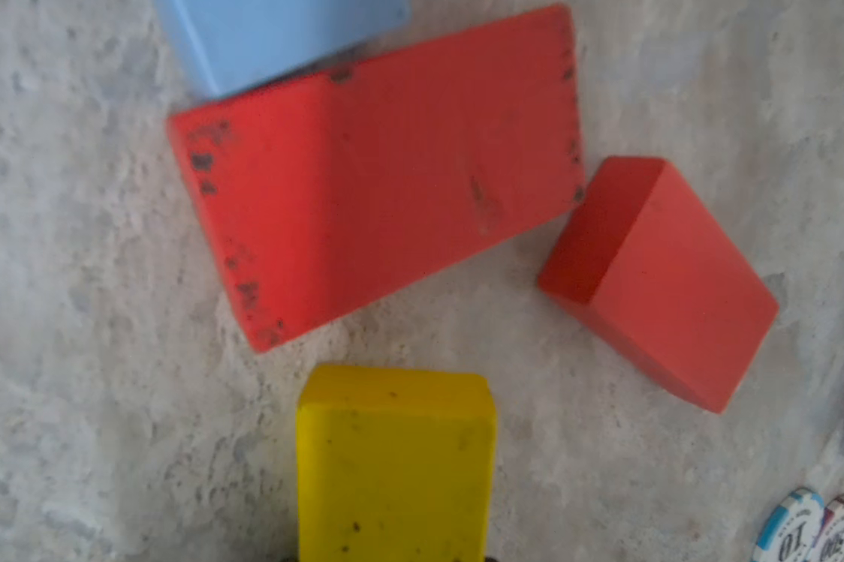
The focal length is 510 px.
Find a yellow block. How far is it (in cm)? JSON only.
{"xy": [396, 432], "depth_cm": 7.5}
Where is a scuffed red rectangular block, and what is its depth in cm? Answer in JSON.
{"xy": [360, 173], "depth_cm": 6.9}
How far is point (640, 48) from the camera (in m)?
0.105
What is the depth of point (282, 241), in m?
0.067
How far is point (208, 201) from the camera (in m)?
0.061
